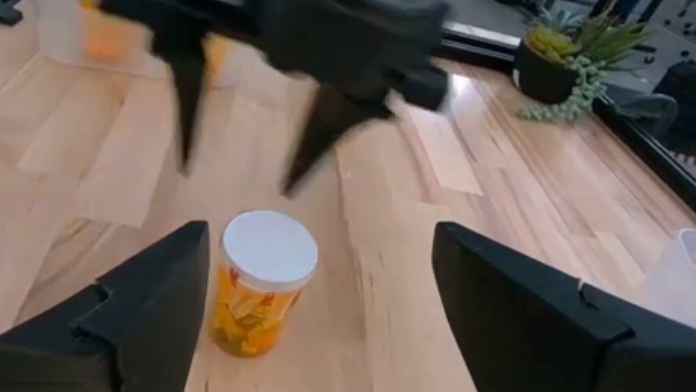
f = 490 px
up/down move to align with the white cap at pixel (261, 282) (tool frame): Down 7.1 cm.
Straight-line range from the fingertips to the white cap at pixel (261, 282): 11.4 cm.
